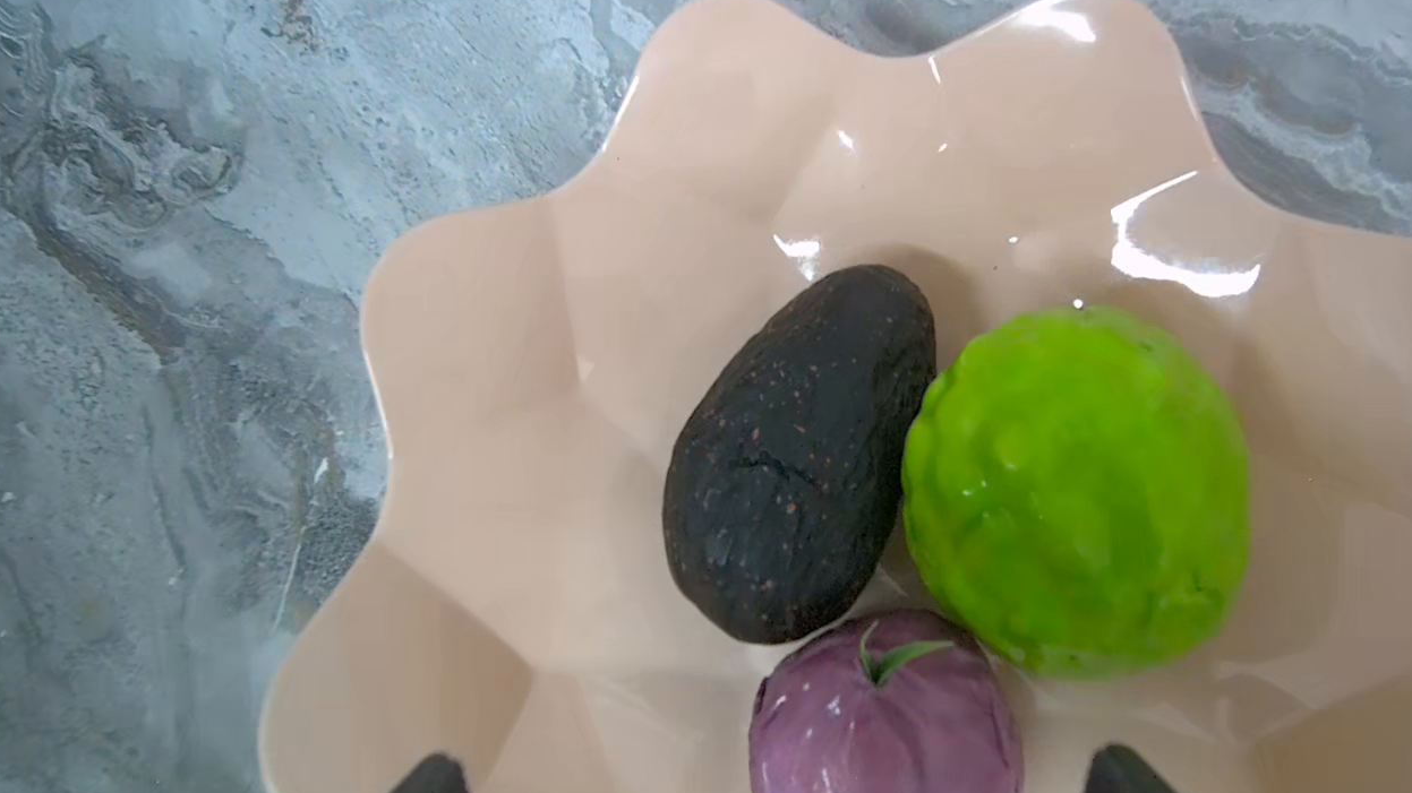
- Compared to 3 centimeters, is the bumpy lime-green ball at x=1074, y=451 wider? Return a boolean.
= true
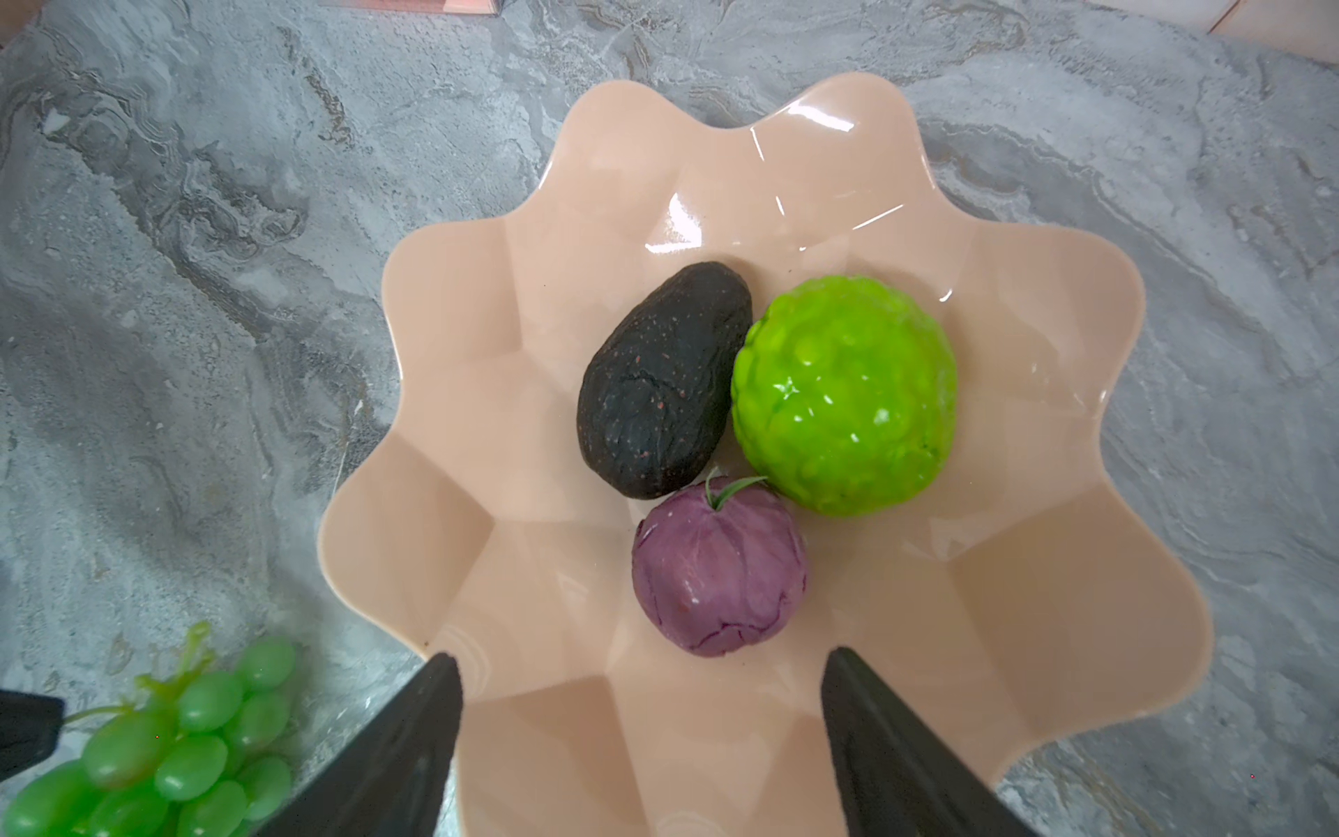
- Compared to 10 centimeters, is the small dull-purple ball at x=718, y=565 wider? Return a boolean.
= false
